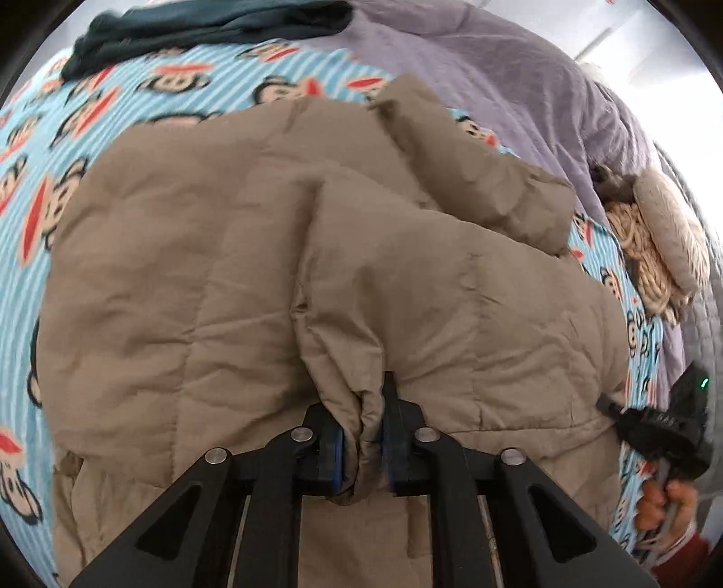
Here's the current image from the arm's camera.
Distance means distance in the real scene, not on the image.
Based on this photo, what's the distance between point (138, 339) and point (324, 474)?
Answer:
8.5 cm
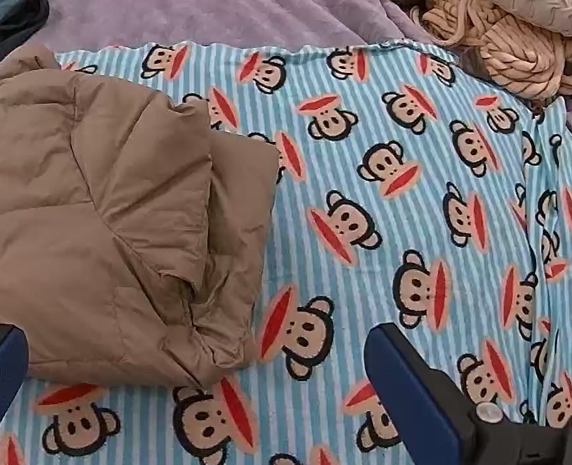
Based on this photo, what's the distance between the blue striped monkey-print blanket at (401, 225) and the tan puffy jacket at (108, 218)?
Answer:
30.6 cm
